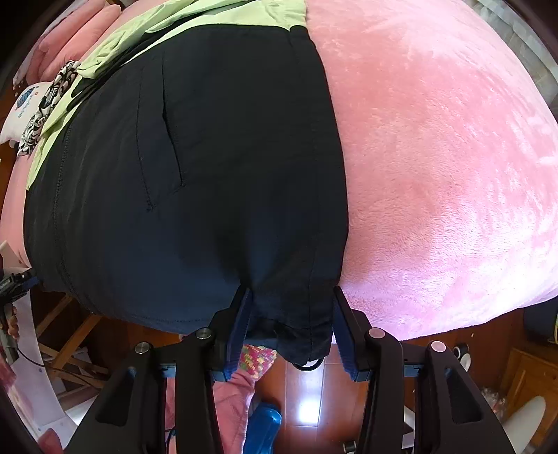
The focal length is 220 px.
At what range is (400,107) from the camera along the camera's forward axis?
100mm

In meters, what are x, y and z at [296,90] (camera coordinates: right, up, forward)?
(0.009, 0.090, 0.109)

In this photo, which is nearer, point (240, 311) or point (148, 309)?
point (240, 311)

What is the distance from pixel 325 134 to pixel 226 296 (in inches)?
4.43

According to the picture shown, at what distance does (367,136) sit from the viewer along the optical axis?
106mm

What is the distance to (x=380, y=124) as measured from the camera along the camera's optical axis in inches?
4.07

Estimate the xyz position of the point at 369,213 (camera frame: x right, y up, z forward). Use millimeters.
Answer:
(48, 13, 109)

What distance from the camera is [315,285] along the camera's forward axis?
0.374 ft

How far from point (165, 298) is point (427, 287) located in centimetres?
17.9

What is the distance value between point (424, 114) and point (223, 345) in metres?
0.165

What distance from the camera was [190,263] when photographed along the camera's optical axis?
0.414 feet

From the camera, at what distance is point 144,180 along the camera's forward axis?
0.130 m

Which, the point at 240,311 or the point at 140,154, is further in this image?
the point at 140,154

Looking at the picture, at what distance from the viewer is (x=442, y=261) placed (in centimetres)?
10.4

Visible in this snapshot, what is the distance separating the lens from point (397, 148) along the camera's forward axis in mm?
103

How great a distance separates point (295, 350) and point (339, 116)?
143mm

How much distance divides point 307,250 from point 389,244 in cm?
4.7

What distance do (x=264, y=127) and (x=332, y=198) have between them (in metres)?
0.057

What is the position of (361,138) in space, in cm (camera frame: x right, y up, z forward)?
(4.5, 5.6, 10.7)

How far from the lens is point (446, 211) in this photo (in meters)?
0.098
